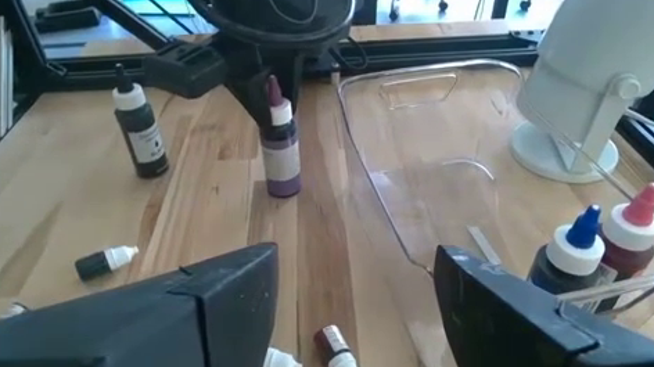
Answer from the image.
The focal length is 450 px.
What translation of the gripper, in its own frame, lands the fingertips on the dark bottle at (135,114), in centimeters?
It's 18.9 cm left, 3.0 cm down and 33.0 cm forward in the gripper's frame.
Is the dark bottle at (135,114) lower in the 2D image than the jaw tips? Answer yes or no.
No.
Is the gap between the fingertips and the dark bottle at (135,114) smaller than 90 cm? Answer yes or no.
Yes.
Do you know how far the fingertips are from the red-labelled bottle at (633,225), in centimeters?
I'd put it at 23.9 cm.
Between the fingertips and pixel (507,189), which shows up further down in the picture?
In the picture, the fingertips appear further down.
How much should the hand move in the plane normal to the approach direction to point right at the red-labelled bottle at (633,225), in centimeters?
It's 17.8 cm right and 6.0 cm down.
